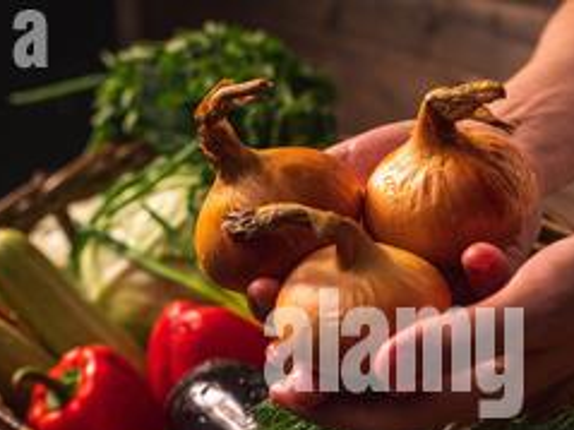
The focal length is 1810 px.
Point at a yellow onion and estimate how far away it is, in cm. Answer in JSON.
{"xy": [344, 267], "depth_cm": 81.5}
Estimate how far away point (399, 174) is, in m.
0.844
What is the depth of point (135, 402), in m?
1.187
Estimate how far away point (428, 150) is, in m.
0.838
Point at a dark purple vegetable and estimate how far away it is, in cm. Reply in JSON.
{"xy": [214, 409], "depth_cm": 109.3}
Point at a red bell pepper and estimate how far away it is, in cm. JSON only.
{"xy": [94, 407], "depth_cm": 115.2}
